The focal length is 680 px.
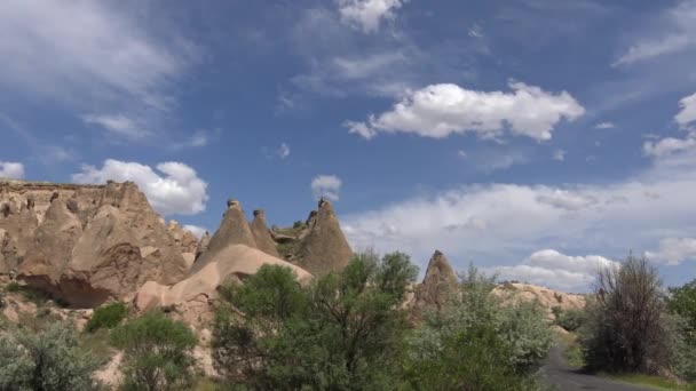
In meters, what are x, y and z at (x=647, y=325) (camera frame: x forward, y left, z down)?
(26.34, -11.67, 5.07)

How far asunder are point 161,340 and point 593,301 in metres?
19.0

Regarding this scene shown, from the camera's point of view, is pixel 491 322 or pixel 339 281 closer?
pixel 491 322

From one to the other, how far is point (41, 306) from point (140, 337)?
1405cm

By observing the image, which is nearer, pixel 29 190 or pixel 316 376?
pixel 316 376

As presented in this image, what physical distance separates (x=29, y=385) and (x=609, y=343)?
2167 cm

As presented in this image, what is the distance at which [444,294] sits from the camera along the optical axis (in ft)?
63.8

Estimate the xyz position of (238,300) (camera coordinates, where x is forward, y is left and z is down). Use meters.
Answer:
(21.33, 3.45, 3.31)

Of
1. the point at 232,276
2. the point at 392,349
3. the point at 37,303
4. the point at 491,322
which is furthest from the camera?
the point at 37,303

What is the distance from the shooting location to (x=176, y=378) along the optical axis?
2178 centimetres

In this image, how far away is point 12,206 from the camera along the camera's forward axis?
4294 cm

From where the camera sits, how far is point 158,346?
72.0 ft

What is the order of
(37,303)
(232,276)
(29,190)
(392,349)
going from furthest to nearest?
(29,190) → (37,303) → (232,276) → (392,349)

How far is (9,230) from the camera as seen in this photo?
40.7m

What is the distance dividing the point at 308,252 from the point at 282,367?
45.1 feet

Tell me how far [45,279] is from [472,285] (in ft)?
84.3

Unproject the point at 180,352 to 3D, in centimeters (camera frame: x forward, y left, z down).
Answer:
(2206, 548, 514)

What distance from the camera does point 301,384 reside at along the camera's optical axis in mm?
18562

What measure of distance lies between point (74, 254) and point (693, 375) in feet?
92.6

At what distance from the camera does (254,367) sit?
21.2 m

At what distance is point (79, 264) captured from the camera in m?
32.7

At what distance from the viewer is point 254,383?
2038cm
